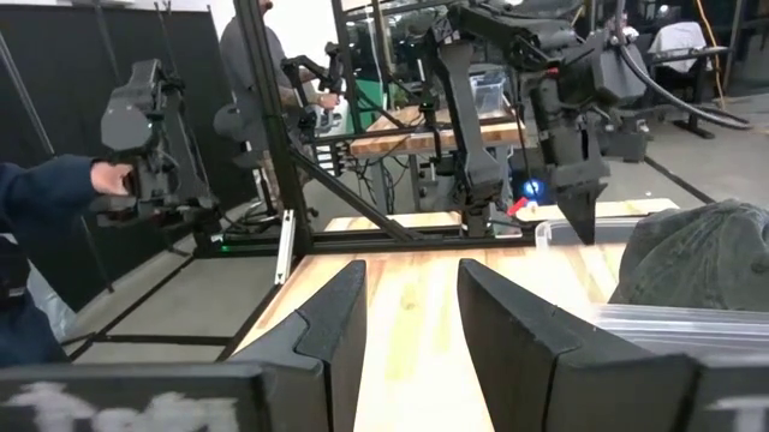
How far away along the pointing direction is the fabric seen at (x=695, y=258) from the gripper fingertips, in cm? 21.0cm
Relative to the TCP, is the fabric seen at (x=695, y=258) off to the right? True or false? true
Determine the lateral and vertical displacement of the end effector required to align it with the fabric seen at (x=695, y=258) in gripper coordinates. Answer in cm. 26.6cm to the right, 10.1cm down
